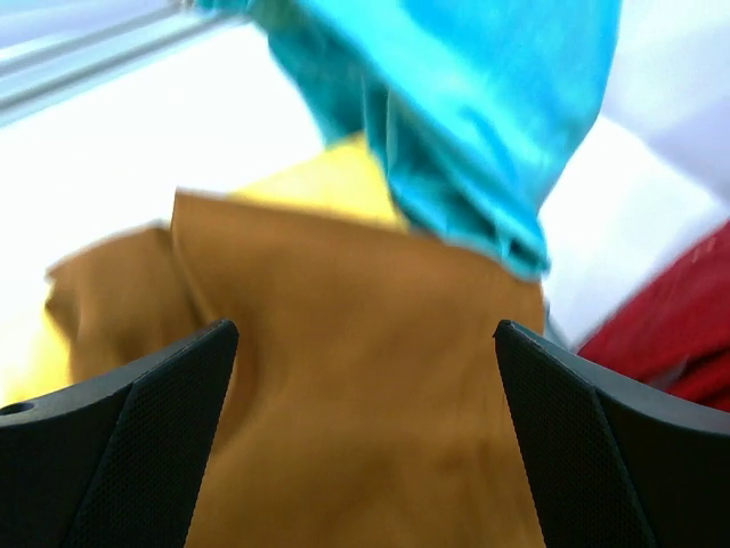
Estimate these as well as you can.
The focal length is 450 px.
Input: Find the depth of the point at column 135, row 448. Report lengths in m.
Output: approx. 0.088 metres
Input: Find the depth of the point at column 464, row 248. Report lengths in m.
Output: approx. 0.266 metres
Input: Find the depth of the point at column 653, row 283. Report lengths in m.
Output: approx. 0.351 metres
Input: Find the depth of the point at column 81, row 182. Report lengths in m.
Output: approx. 0.401 metres
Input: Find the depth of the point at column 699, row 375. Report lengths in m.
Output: approx. 0.243 metres
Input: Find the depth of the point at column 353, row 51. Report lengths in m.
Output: approx. 0.191 metres
